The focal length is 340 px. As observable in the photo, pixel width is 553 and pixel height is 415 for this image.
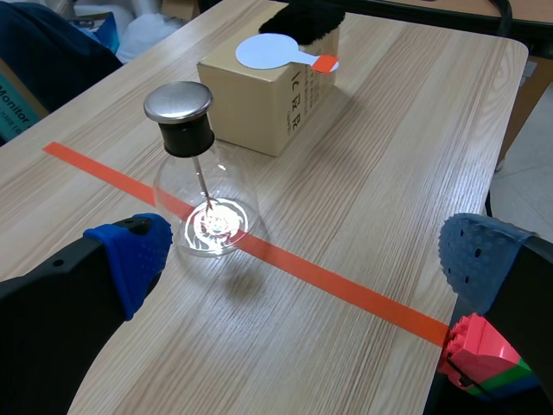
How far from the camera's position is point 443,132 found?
42.5 cm

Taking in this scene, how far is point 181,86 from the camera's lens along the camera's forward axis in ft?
0.82

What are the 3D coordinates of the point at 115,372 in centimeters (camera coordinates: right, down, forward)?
(-13.6, 13.0, 27.8)

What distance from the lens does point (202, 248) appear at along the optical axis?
0.33 meters

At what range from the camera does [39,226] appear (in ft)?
1.24

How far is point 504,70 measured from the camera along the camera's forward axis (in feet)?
1.63

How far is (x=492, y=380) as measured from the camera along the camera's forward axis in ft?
0.81

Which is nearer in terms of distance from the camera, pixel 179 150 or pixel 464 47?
pixel 179 150

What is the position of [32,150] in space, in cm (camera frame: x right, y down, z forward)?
(-34.0, -8.9, 46.2)

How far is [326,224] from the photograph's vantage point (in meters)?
0.35

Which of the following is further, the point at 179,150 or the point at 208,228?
the point at 208,228

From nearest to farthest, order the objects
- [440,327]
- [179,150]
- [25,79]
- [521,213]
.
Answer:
1. [179,150]
2. [440,327]
3. [25,79]
4. [521,213]

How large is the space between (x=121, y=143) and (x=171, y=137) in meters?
0.25

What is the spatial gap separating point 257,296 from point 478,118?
366 mm

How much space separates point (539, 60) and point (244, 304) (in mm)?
757

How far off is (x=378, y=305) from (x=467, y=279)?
0.687 feet

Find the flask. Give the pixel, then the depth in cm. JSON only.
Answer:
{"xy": [202, 202], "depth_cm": 29.3}

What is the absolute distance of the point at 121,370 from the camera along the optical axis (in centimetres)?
27.8
